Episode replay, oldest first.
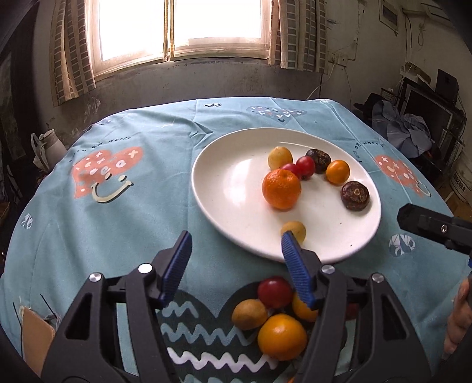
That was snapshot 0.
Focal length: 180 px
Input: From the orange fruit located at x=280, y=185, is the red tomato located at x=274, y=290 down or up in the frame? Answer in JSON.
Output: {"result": "down"}
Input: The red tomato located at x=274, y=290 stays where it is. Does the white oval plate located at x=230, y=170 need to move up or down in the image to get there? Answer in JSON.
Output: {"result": "down"}
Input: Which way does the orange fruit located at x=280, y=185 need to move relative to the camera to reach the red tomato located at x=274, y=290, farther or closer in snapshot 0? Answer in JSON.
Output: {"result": "closer"}
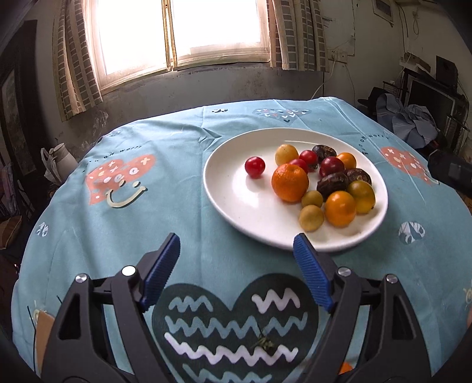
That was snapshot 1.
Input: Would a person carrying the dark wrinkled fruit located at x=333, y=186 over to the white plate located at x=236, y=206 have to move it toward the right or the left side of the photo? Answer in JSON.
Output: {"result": "left"}
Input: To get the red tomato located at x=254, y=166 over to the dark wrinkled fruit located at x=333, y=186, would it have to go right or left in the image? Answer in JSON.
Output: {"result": "right"}
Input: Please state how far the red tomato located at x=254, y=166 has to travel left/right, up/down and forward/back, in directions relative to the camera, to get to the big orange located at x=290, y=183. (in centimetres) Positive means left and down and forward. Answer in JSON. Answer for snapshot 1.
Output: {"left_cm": -3.5, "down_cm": 2.3, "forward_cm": -5.0}
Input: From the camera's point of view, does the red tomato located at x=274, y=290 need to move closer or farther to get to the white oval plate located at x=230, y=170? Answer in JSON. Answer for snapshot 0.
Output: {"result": "farther"}
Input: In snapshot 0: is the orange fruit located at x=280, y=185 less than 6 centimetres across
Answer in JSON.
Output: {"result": true}
